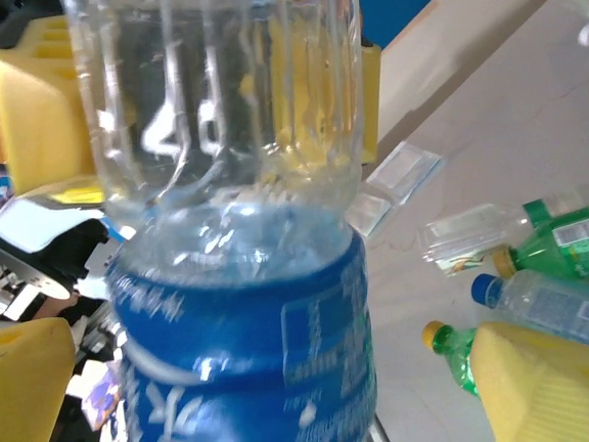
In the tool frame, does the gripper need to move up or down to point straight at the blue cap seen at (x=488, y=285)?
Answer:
To aim directly at the blue cap seen at (x=488, y=285), the end effector must shift, in its own frame, down.
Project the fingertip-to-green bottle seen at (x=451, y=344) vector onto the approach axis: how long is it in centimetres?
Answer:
Along the gripper's pointing direction, the green bottle seen at (x=451, y=344) lies ahead of the fingertips by 21.1 centimetres.
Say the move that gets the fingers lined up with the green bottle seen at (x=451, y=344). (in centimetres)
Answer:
The horizontal and vertical correction to target the green bottle seen at (x=451, y=344) is 17.4 centimetres right and 22.6 centimetres down.
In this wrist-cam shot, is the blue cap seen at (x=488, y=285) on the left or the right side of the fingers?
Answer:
To center on the blue cap seen at (x=488, y=285), the arm must translate right.
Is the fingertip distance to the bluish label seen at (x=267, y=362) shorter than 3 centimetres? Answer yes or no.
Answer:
Yes
